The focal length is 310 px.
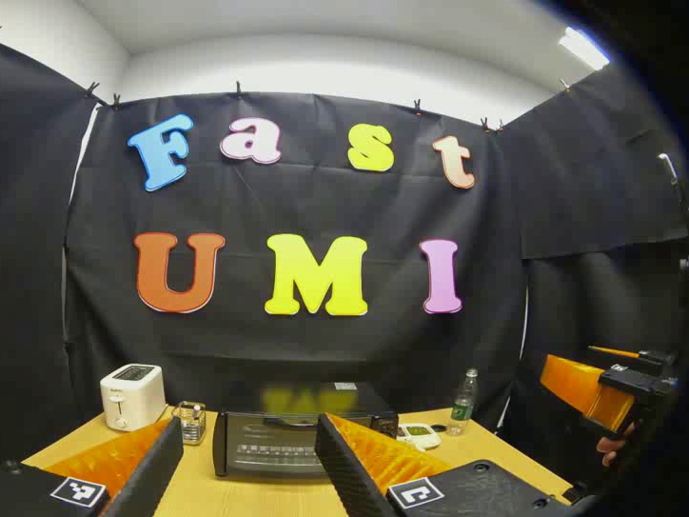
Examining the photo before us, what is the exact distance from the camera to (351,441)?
0.109 metres

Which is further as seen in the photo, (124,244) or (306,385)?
(124,244)

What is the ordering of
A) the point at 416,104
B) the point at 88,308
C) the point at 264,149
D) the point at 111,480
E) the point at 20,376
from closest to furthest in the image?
1. the point at 111,480
2. the point at 20,376
3. the point at 88,308
4. the point at 264,149
5. the point at 416,104

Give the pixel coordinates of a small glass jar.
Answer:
(191, 422)

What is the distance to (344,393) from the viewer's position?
1.811ft

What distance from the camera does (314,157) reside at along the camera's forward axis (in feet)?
3.324

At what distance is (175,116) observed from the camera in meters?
0.907

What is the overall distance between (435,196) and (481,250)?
10.69 inches

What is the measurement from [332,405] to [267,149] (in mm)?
910

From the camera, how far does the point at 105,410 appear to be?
42.7cm

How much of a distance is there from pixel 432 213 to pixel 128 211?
1040mm

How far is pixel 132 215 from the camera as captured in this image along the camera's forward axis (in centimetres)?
79.7

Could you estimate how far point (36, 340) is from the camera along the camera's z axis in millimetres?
503

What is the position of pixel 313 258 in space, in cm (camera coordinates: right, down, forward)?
(-9.3, 0.0, 92.5)

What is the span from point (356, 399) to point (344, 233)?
60.0 centimetres

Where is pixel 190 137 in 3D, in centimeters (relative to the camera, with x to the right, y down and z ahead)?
(-50.5, -50.9, 90.5)

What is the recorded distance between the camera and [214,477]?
0.370 meters

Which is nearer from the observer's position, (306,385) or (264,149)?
(306,385)

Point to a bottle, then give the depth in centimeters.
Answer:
[462, 402], 63.7 centimeters
